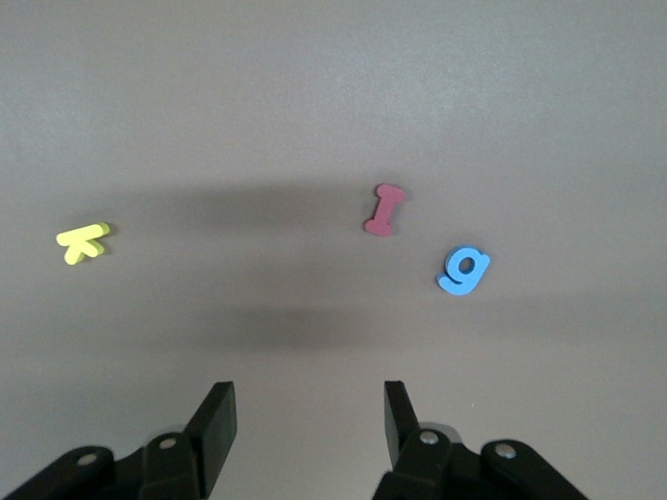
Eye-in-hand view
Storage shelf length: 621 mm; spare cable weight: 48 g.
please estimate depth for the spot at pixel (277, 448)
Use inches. 12.1
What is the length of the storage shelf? The storage shelf is 621 mm long.
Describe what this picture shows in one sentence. Three small colourful letters lie spread out on a plain grey surface, with the two black jaws of a gripper at the bottom of the view.
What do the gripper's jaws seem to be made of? They seem to be made of black plastic or dark-coated metal, with metal screws.
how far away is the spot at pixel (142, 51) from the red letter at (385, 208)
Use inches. 6.9
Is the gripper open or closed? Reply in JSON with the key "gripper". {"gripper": "open"}
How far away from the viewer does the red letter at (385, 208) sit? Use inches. 9.8
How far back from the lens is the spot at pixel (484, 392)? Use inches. 11.3
